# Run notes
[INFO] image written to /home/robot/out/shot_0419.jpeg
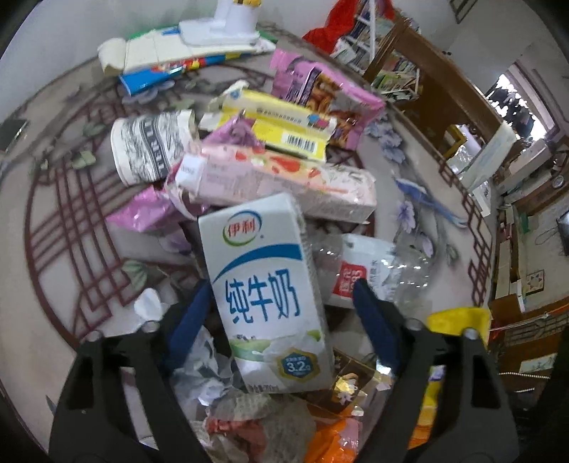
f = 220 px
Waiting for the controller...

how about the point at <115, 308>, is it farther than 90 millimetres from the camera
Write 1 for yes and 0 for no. 1
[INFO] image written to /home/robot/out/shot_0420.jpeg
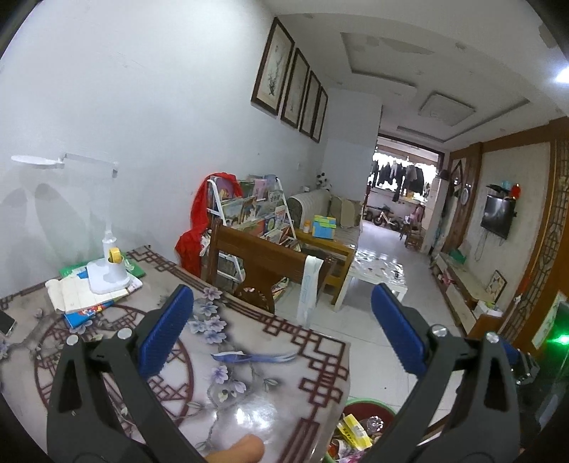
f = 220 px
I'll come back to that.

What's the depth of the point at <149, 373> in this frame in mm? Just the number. 63
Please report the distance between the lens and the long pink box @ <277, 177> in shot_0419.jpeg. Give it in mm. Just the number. 138
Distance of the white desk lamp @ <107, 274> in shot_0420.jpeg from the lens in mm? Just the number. 520
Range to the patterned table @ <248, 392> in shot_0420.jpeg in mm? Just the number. 356
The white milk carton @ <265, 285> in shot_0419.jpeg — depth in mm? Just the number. 102
